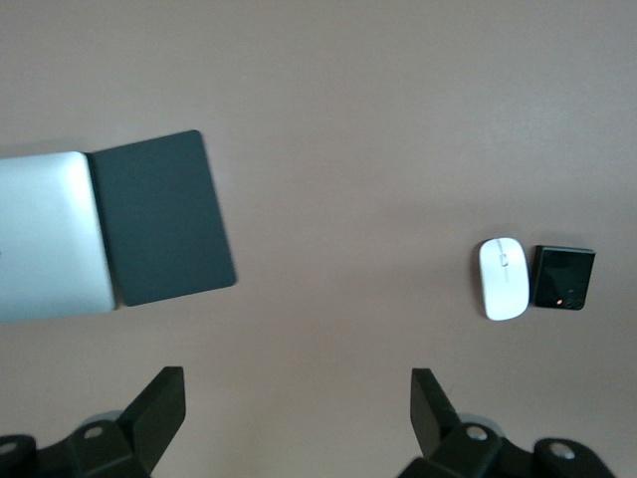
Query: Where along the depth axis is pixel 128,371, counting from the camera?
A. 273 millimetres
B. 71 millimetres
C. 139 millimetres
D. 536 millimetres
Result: D
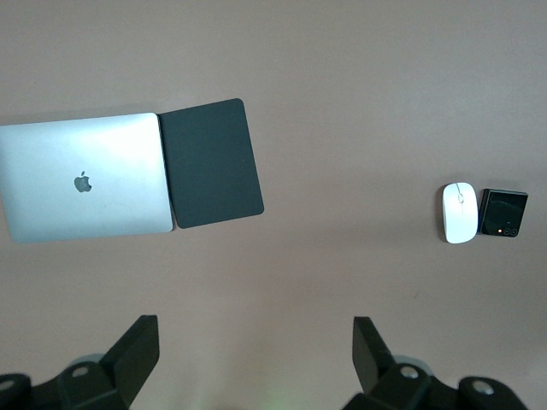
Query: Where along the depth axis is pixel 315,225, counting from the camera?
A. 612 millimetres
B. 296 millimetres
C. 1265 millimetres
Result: A
